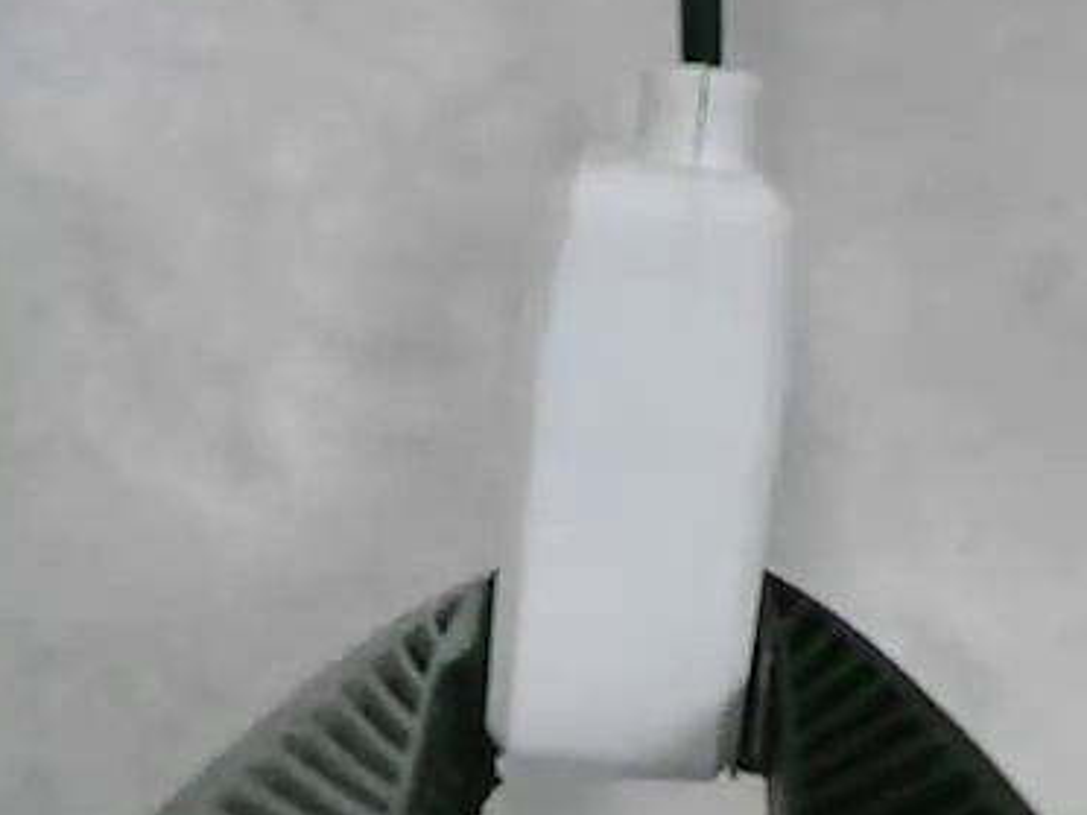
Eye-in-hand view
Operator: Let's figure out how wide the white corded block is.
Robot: 2.0 cm
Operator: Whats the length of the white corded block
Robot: 5.8 cm
